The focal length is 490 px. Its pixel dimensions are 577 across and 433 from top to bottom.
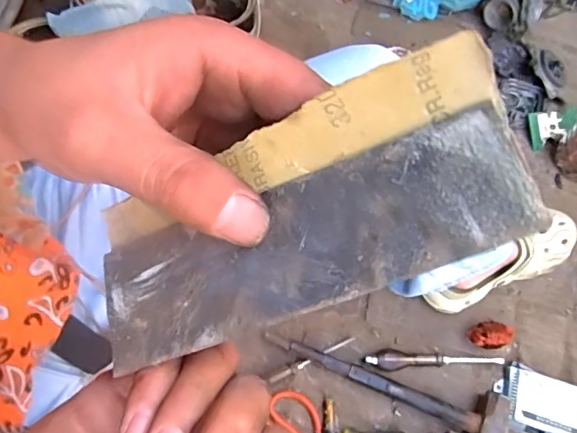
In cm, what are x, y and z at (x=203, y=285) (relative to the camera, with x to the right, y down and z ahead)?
(-2.7, 2.2, 15.6)

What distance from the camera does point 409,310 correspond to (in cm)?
77.1

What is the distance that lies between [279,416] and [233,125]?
635 millimetres

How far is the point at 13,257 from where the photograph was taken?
0.969 feet

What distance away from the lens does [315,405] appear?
70.7 centimetres

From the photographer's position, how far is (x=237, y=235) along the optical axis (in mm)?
147

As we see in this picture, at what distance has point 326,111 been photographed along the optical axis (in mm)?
144

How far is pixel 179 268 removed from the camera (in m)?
0.163

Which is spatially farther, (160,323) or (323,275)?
(160,323)

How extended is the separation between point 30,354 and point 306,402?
1.497 feet

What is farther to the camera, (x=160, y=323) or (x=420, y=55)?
(x=160, y=323)

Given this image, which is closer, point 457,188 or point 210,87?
point 457,188

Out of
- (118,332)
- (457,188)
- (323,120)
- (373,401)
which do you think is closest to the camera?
(457,188)

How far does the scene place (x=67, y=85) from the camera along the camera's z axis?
0.150 meters

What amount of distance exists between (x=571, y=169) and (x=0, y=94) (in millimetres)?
897

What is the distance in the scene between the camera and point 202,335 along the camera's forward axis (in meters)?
0.151

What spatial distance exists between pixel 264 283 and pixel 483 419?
65.1cm

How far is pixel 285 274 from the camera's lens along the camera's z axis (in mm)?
144

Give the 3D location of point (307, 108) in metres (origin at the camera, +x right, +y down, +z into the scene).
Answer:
(0.006, -0.032, 0.146)

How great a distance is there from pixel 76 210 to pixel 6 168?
0.201 ft

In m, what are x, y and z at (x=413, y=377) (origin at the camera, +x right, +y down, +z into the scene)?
(0.187, 0.240, 0.726)

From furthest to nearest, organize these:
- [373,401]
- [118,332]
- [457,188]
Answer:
[373,401], [118,332], [457,188]

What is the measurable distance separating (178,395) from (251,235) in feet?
0.173
